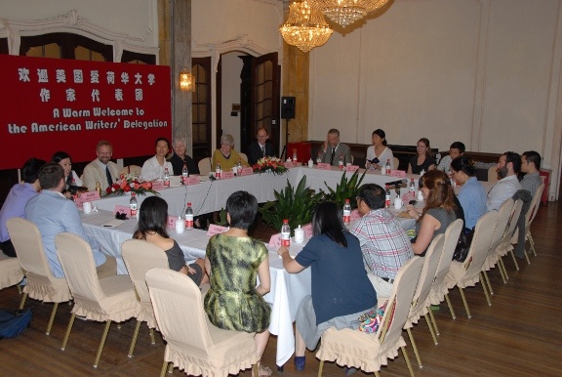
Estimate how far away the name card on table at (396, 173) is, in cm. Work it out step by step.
Opposite edges: (388, 173), (406, 176)
Real size ≈ 23.3 cm
Apparent size = √((406 − 388)² + (176 − 173)²) = 18 px
Focal length ≈ 570 px
Distance = focal length × real size ÷ apparent size = 570 × 23.3 ÷ 18 = 737.8 cm
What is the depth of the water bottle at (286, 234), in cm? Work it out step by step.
Opposite edges: (285, 218), (285, 247)
Real size ≈ 20.5 cm
Apparent size = 247 − 218 = 29 px
Distance = focal length × real size ÷ apparent size = 570 × 20.5 ÷ 29 = 402.9 cm
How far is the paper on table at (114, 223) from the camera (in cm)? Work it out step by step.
Opposite edges: (105, 227), (126, 220)
Real size ≈ 18.2 cm
Apparent size = √((126 − 105)² + (227 − 220)²) = 22 px
Distance = focal length × real size ÷ apparent size = 570 × 18.2 ÷ 22 = 471.5 cm
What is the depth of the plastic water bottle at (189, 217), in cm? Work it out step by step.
Opposite edges: (189, 202), (189, 229)
Real size ≈ 22.7 cm
Apparent size = 229 − 202 = 27 px
Distance = focal length × real size ÷ apparent size = 570 × 22.7 ÷ 27 = 479.2 cm
